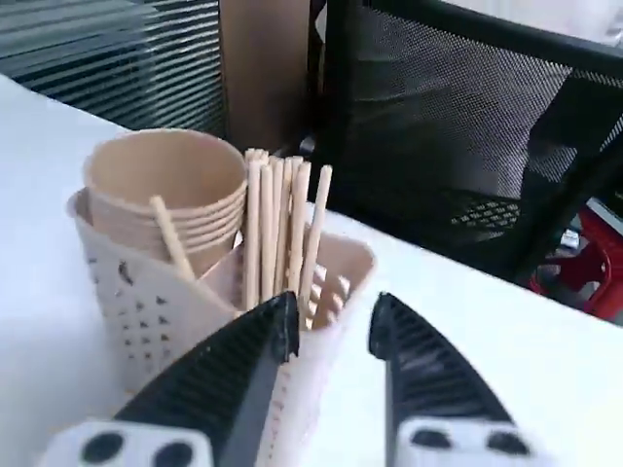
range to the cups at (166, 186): 25.3 cm
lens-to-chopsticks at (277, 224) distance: 23.1 cm
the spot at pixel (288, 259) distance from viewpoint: 24.1 cm
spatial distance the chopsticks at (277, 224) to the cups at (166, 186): 7.3 cm
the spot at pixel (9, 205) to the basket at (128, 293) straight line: 28.9 cm
